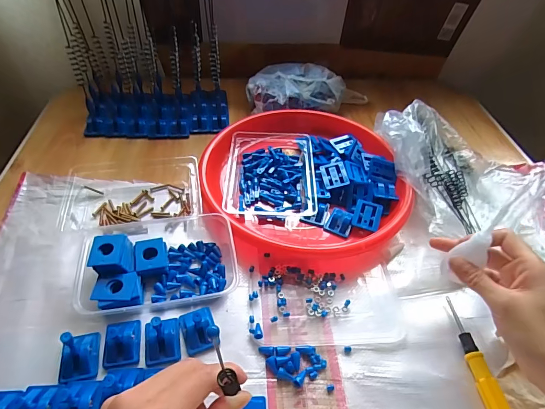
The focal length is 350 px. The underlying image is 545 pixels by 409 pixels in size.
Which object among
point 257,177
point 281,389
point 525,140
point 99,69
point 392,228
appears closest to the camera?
point 281,389

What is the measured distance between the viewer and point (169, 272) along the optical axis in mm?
414

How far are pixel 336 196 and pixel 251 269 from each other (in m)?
0.167

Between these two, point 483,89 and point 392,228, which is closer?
point 392,228

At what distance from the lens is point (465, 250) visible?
1.120 feet

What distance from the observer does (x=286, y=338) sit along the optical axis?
37.3cm

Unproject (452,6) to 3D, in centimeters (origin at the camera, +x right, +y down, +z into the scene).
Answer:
(34.4, -37.9, 68.1)

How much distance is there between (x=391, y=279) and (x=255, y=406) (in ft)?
0.698

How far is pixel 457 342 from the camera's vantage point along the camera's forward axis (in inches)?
14.84

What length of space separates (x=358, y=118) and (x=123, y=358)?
0.557m

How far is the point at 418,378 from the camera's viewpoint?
0.353 meters

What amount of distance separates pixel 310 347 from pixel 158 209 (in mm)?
274

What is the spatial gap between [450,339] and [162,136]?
51.1cm

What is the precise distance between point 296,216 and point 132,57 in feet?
1.324

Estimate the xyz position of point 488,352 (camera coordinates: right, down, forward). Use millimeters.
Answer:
(230, 158, 379)

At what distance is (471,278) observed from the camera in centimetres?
33.4

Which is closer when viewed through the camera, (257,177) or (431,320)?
(431,320)

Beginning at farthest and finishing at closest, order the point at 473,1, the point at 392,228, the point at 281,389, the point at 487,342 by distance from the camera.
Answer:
1. the point at 473,1
2. the point at 392,228
3. the point at 487,342
4. the point at 281,389

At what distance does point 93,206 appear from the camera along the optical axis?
1.592 ft

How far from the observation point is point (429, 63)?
784 millimetres

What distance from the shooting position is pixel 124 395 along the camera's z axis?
0.205 meters

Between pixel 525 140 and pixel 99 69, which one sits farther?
pixel 525 140

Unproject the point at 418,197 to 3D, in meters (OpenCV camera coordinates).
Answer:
(0.201, -0.009, 0.489)
